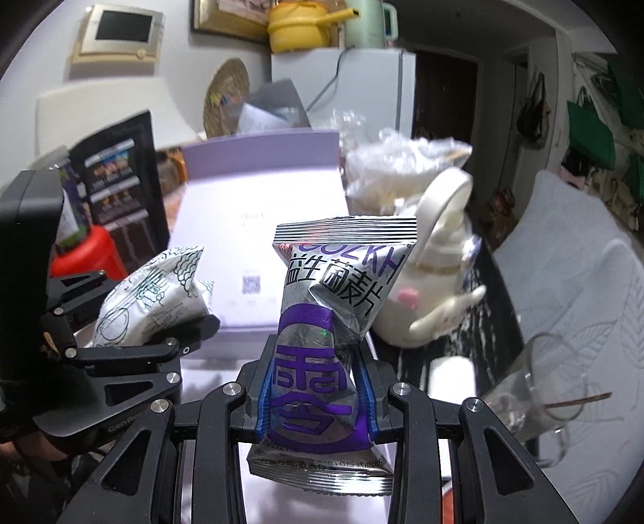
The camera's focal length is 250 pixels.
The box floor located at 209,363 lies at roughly 9.9 inches from the camera.
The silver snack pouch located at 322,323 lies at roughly 3.0 inches from the camera.
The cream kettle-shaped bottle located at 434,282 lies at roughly 8.0 inches from the camera.
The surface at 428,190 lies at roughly 6.6 inches from the camera.
